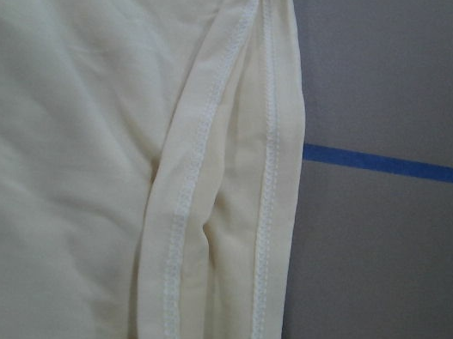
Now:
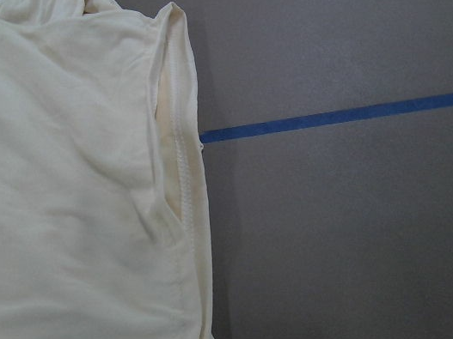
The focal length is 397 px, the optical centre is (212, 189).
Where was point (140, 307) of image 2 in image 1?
out of view
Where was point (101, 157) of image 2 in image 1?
[159, 138]
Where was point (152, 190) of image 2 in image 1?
[223, 207]
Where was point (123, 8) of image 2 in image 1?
out of view
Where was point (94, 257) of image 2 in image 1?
[130, 288]
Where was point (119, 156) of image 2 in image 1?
[184, 144]
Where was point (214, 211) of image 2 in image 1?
[296, 258]
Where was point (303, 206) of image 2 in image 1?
[403, 280]
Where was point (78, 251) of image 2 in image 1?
[107, 275]
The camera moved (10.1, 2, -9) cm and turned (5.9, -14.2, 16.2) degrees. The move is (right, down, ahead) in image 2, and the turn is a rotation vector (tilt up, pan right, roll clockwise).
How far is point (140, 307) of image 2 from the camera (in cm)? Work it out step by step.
Same point in image 1: out of view, so can't triangulate
Depth by eye ≈ 24.8 cm
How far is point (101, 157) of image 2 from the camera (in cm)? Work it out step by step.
Same point in image 1: (159, 138)
Lens distortion: small
With the camera's turn undone = (159, 138) rotated by (-5.9, 14.2, -16.2) degrees = (250, 182)
Parallax in x = 250 - 101 = 149 px
Pixels from centre = 250 - 212 = 38 px
Depth = (focal length × move right - pixels from centre × move ahead) / parallax = (397 × 10.1 - 38 × (-9)) / 149 = (4009.7 - (-342)) / 149 = 4351.7 / 149 = 29.2 cm
